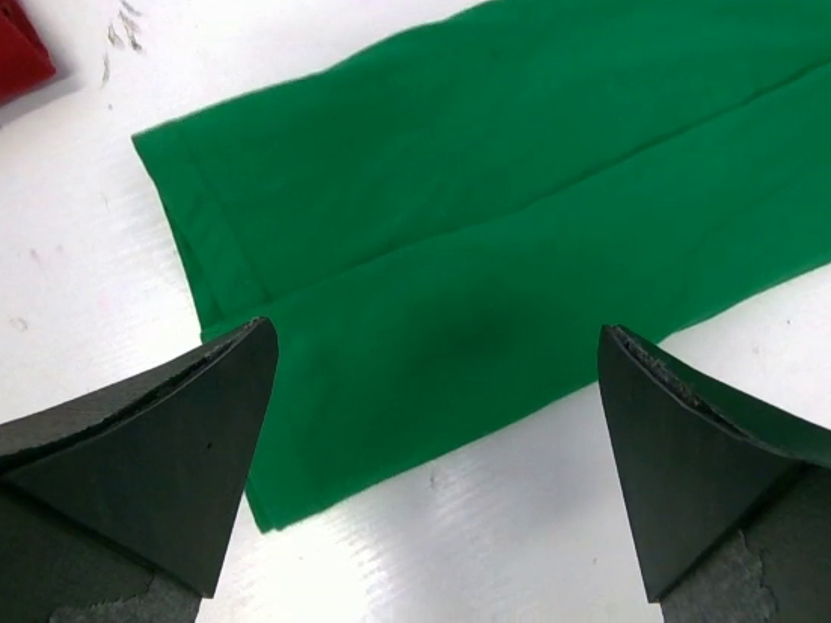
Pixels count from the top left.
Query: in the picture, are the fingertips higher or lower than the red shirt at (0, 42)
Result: Lower.
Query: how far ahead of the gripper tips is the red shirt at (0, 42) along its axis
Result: 14.1 centimetres.
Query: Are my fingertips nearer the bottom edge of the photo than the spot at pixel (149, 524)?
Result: No.
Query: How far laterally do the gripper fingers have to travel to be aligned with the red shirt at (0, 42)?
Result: Left by 18.5 centimetres.
